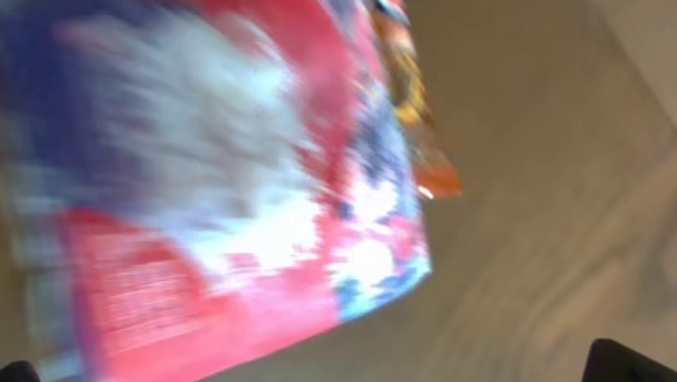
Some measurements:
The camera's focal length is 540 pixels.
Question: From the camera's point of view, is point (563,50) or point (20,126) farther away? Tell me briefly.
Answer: That would be point (563,50).

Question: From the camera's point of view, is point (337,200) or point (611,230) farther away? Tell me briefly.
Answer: That would be point (611,230).

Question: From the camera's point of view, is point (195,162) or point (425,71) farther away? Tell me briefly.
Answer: That would be point (425,71).

